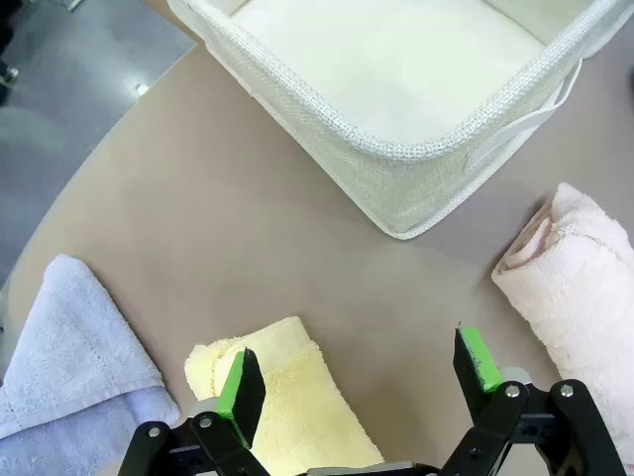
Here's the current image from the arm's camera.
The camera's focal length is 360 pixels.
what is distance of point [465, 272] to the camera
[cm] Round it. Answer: 23 cm
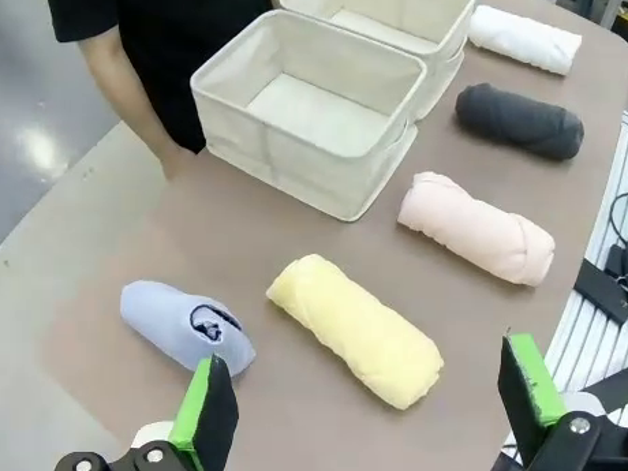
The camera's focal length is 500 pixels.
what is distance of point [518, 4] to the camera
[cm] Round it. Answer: 96 cm
